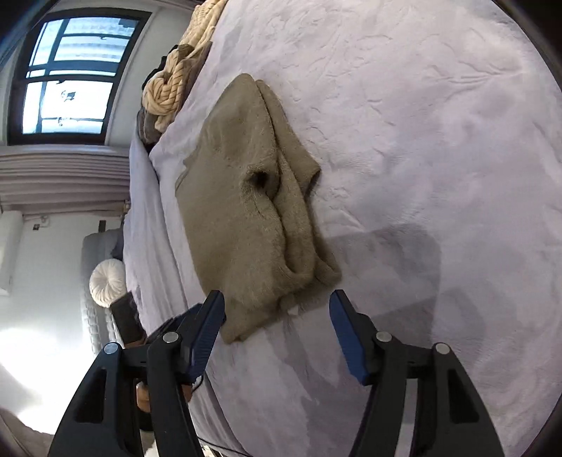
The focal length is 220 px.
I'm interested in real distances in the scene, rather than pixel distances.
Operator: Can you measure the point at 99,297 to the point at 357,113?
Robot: Around 1.865 metres
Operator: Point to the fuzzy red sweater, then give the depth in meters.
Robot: I don't see the fuzzy red sweater anywhere in the frame.
